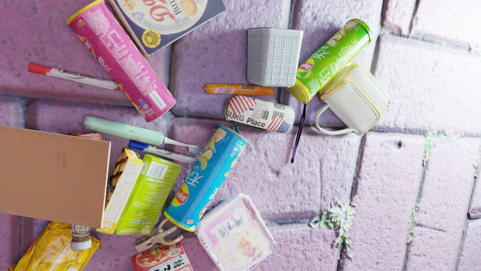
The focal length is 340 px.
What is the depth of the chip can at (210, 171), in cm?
69.2
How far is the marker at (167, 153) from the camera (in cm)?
69.1
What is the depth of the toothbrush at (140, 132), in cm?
66.4
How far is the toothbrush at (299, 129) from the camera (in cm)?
80.5
